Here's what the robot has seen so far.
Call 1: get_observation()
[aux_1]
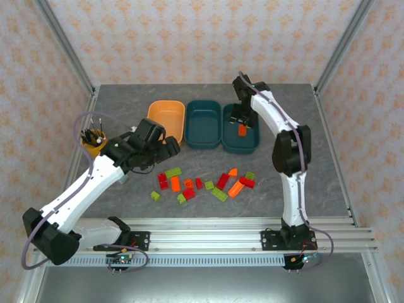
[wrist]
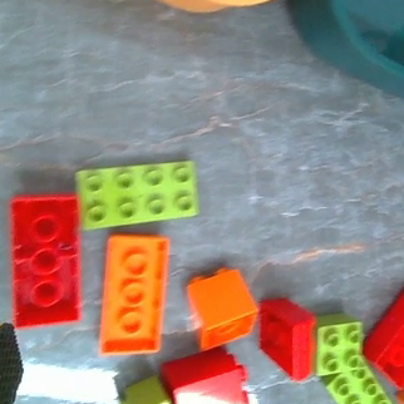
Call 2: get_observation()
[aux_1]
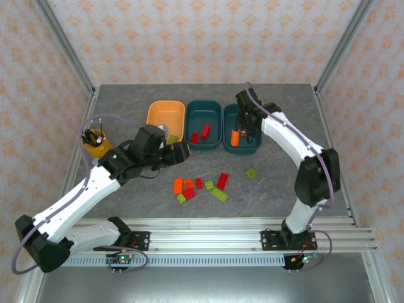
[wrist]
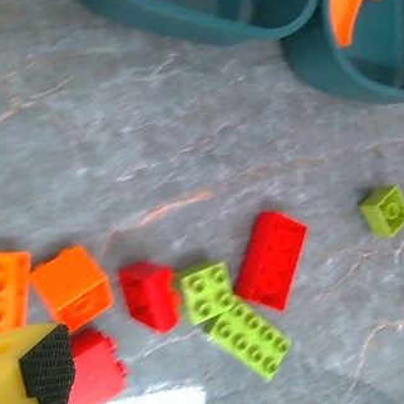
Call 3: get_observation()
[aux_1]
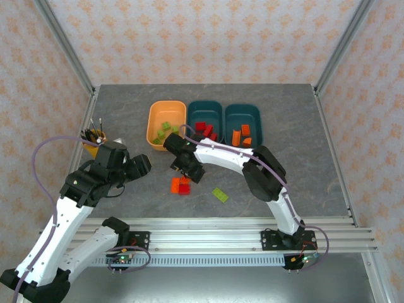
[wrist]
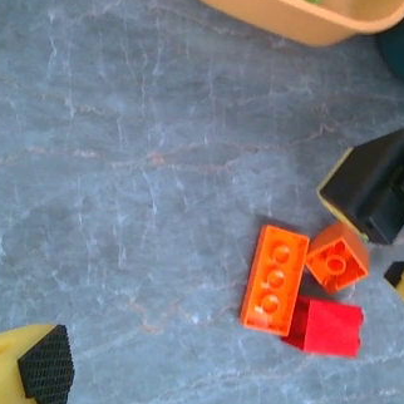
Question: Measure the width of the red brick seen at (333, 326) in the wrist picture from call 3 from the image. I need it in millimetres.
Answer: About 43 mm

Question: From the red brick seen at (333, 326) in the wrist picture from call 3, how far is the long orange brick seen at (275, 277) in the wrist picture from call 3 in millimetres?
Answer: About 46 mm

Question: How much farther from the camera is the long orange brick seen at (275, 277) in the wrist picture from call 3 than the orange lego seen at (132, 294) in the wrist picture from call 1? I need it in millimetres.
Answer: 46 mm

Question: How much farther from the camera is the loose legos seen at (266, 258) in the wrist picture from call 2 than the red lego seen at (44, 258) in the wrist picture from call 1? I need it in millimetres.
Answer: 100 mm

